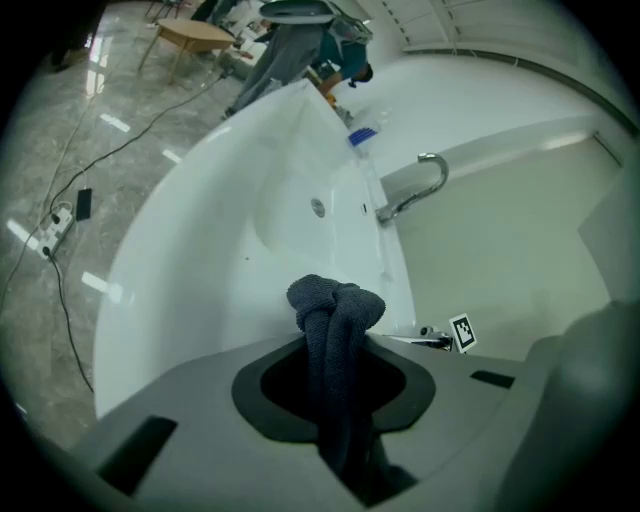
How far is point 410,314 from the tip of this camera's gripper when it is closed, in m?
0.384

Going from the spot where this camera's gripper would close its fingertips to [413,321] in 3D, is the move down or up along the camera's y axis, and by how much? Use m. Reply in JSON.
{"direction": "down", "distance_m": 0.133}

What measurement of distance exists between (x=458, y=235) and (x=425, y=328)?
0.507 metres

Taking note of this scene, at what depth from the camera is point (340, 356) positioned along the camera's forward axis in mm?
73

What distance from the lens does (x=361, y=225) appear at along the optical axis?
46.7cm

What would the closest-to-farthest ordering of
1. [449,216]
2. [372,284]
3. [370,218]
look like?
[372,284], [370,218], [449,216]

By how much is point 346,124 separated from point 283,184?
120.0 centimetres

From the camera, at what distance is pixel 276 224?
32.7cm

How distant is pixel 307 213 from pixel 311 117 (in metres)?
0.420

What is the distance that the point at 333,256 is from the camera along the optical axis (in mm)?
455

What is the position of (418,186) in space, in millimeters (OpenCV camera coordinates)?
(494, -365, 673)

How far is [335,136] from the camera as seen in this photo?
1.857 ft

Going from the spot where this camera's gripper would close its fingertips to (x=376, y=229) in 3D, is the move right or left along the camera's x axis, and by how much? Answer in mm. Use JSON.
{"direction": "right", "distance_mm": 153}

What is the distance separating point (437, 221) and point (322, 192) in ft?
1.745

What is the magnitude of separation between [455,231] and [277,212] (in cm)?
69.9

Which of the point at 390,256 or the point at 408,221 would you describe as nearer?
the point at 390,256

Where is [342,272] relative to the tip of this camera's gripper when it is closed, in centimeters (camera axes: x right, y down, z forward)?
(4.6, -0.7, 31.5)

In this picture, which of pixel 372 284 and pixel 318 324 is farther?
pixel 372 284

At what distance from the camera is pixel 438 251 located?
1.798 ft

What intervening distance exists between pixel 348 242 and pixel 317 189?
0.744 feet

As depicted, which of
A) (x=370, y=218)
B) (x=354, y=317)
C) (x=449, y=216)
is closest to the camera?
(x=354, y=317)

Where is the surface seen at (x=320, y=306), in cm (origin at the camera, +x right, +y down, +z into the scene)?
(-0.2, 2.8, 8.2)

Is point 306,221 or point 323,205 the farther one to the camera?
point 323,205

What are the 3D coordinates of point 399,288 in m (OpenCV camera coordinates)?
(0.231, 0.098, 0.427)

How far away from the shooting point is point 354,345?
75 mm

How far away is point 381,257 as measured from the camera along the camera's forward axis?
40.4cm

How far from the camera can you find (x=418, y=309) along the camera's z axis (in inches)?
20.49
